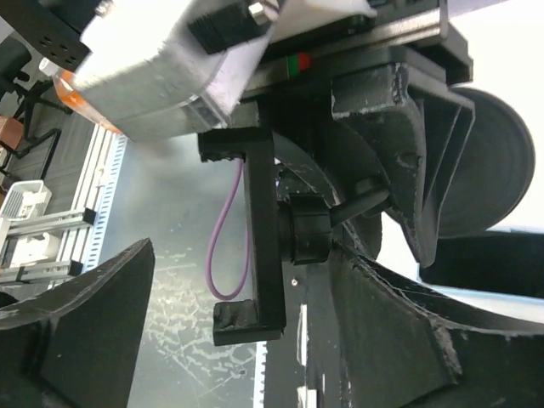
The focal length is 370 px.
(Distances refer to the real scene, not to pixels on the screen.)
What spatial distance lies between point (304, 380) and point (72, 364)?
40.6 centimetres

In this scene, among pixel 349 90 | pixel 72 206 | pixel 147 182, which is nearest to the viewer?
pixel 349 90

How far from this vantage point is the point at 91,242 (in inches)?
26.99

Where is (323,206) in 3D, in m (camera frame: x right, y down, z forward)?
(0.018, 0.001, 0.133)

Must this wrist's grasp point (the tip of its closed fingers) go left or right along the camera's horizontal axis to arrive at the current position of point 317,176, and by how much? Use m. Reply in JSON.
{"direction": "right", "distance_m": 0.033}

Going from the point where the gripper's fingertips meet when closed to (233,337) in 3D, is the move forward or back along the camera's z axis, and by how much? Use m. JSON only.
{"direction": "back", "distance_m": 0.027}

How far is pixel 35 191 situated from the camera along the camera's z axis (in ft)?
7.226

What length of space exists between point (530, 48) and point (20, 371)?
618 mm

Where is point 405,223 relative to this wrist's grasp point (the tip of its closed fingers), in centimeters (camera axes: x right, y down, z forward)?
(7.1, -0.9, 1.5)

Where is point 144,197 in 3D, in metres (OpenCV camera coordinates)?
(-0.242, -0.012, 0.678)

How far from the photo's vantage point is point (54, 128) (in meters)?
2.471

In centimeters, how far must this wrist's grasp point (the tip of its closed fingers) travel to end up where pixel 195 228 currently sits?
46.3

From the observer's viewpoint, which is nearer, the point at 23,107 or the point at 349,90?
the point at 349,90

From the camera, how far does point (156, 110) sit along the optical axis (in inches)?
3.43

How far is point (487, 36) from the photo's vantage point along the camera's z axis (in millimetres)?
527

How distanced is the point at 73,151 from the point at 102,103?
250.5 cm

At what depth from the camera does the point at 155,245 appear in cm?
61.9

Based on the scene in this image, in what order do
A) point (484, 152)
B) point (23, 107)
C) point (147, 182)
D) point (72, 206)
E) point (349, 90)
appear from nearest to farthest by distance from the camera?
point (349, 90)
point (484, 152)
point (147, 182)
point (72, 206)
point (23, 107)

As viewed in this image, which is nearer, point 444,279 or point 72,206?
point 444,279

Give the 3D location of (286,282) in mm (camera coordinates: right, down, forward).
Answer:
(19, 104, 491)

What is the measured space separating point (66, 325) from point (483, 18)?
647 mm

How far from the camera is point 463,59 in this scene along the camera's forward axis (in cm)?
15.4

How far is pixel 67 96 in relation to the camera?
658 millimetres

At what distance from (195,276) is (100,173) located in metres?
0.369

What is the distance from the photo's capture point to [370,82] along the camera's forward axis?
0.109m

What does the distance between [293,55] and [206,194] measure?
1.678 ft

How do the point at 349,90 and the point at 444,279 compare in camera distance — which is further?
the point at 444,279
